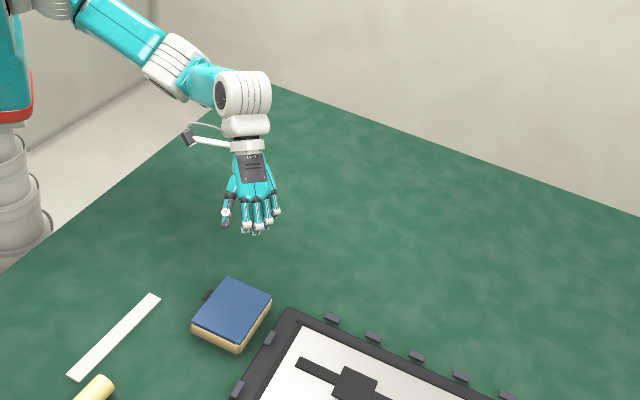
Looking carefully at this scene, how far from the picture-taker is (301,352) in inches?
30.24

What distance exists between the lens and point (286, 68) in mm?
2442

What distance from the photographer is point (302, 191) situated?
1.057 m

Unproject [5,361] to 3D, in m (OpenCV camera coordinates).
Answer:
(-0.396, 0.203, 0.701)

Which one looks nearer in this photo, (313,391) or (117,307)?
(313,391)

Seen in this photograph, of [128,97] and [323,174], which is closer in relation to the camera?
[323,174]

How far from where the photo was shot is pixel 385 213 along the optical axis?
1.047 m

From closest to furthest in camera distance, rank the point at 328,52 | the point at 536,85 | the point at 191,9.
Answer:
the point at 536,85
the point at 328,52
the point at 191,9

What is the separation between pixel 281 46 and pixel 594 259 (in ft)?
5.563

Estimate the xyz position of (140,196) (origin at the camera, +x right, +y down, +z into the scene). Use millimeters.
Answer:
(-314, -6, 973)

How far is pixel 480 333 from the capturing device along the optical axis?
2.826ft

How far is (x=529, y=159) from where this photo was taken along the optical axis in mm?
2228

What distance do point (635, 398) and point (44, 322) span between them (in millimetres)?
847

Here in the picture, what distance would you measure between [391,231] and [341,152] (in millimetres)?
246

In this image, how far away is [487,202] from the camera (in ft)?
3.698

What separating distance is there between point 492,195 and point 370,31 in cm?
124.7

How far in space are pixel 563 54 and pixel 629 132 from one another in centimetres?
38.1

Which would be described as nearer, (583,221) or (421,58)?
(583,221)

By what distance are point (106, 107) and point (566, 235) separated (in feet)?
6.769

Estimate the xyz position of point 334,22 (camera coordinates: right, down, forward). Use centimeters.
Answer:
(5.8, -71.4, 223.6)

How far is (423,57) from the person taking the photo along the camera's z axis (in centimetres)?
217.1

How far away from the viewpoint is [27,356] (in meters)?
0.710

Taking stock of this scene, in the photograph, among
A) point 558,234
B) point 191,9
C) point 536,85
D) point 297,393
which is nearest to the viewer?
point 297,393
